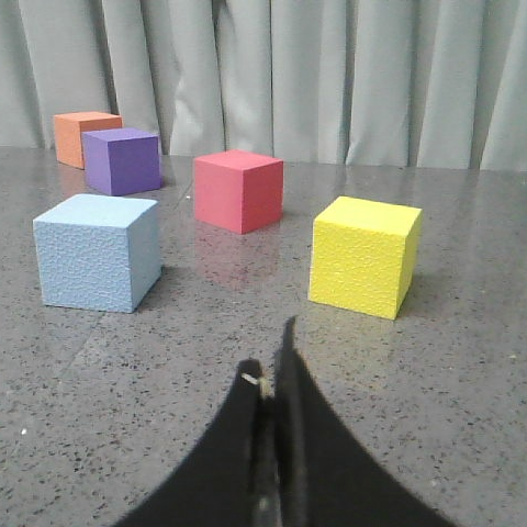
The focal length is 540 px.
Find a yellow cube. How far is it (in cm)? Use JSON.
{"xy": [365, 240], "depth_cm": 34.0}
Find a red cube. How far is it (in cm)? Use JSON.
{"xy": [237, 181], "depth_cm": 47.3}
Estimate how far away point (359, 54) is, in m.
0.71
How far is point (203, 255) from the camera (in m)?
0.44
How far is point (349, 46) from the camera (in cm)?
71.7
